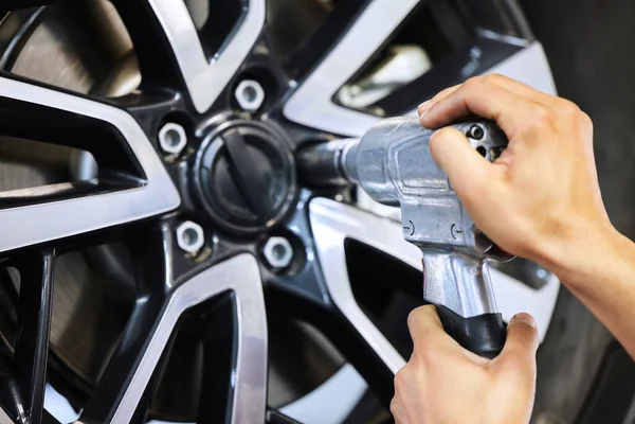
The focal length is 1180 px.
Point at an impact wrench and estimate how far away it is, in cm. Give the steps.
Position in the image: (427, 215)
Endpoints: (369, 130), (503, 345)
Apparent size = √((503 − 369)² + (345 − 130)²) = 253 px
Actual size ≈ 14.8 cm
Distance = focal length × actual size ÷ apparent size = 1180 × 14.8 ÷ 253 = 69.0 cm
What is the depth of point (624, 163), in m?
1.031
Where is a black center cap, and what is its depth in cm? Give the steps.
Position in the image: (246, 175)
Endpoints: (243, 121), (248, 232)
Apparent size = √((248 − 243)² + (232 − 121)²) = 111 px
Actual size ≈ 8.2 cm
Distance = focal length × actual size ÷ apparent size = 1180 × 8.2 ÷ 111 = 87.2 cm
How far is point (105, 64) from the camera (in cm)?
90.7
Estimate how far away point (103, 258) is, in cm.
90.2
